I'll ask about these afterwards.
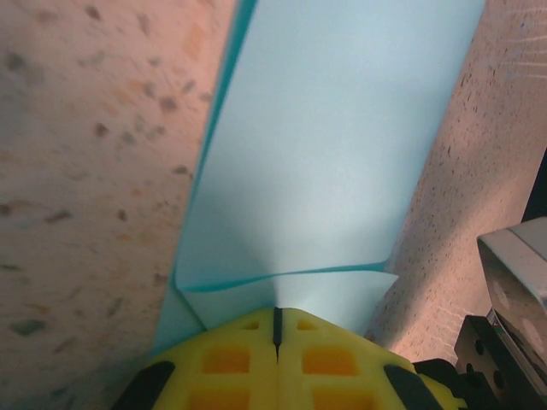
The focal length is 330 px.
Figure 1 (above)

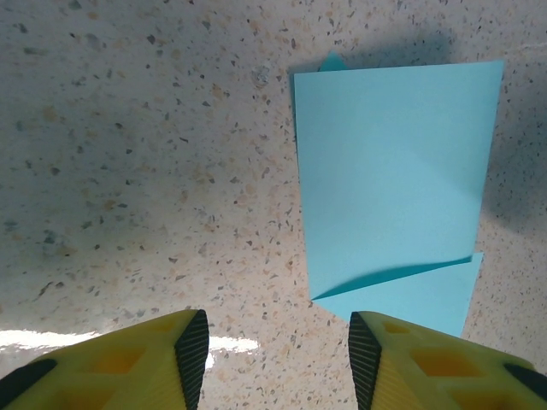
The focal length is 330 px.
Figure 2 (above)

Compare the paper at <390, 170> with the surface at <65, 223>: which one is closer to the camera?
surface at <65, 223>
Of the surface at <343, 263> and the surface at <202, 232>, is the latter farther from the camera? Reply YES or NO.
NO
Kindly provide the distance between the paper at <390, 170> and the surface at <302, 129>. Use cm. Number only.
4.9
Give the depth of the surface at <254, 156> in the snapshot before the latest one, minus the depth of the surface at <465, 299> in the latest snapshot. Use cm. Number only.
-14.7
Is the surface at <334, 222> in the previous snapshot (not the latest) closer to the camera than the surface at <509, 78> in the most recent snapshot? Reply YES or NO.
YES
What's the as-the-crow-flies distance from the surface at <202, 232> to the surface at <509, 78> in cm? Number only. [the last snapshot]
20.8
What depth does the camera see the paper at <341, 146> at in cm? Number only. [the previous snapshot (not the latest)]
9.5
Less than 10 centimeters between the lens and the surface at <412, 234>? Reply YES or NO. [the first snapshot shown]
NO
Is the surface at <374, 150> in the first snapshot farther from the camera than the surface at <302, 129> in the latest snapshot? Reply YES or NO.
NO
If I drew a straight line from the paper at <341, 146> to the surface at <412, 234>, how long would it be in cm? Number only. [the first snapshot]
8.7
